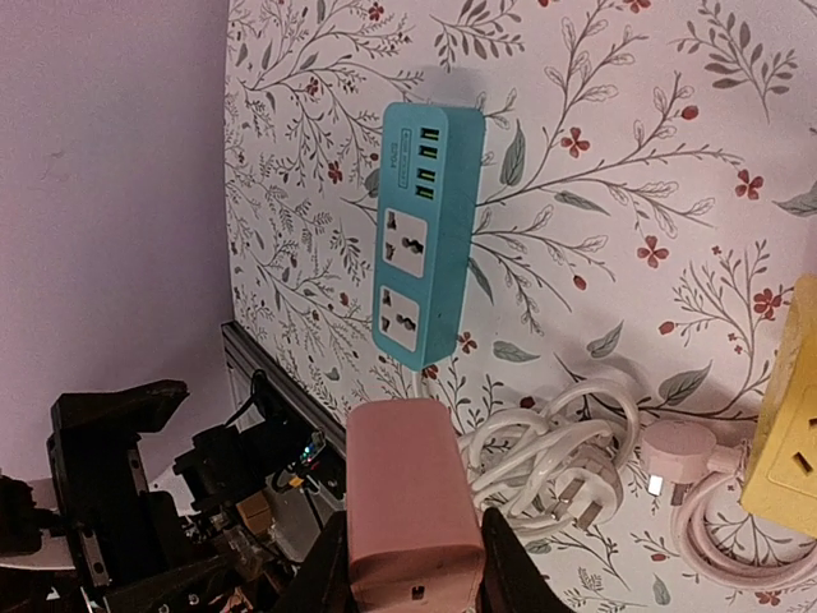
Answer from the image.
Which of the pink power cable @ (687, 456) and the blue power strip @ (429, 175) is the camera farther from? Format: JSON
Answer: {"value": "blue power strip"}
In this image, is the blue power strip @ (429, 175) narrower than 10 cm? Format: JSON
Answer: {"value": true}
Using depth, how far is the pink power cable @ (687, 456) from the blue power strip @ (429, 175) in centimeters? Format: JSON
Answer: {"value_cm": 18.3}
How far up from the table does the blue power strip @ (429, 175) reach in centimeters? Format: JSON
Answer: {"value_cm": 3.1}
